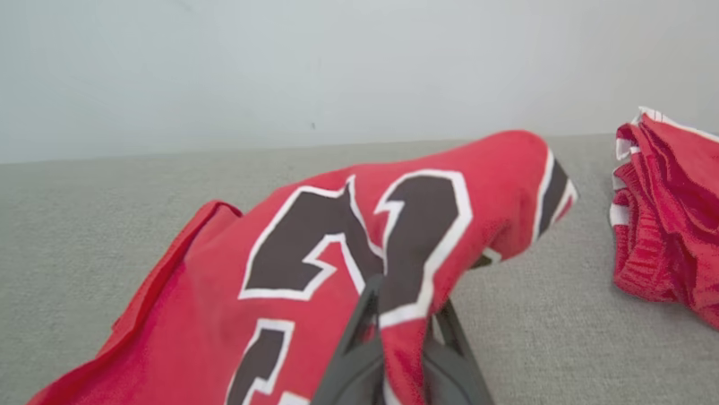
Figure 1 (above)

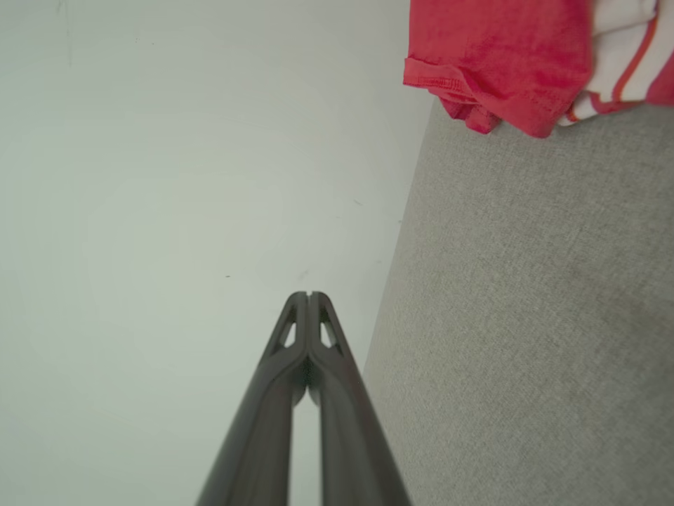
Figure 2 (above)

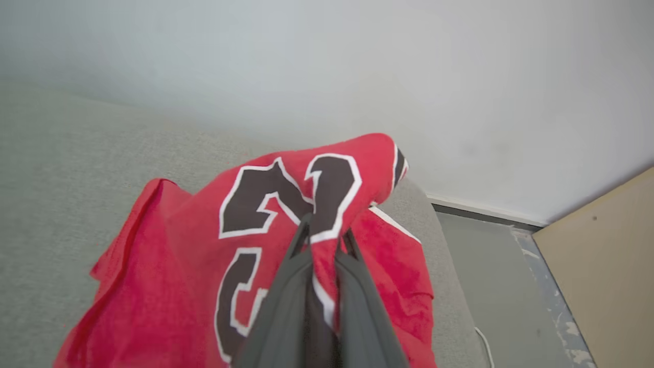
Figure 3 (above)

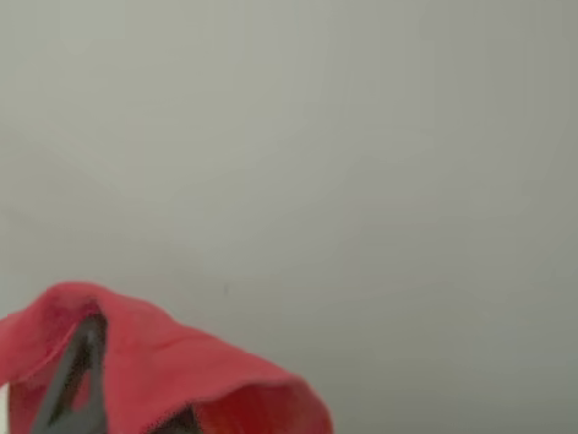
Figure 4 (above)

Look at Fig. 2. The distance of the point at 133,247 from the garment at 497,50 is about 15.2 inches.
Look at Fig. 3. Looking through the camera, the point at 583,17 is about 15.5 inches away.
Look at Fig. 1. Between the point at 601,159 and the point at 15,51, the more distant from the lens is the point at 15,51.
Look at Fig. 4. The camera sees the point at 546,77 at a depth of 14.5 inches.
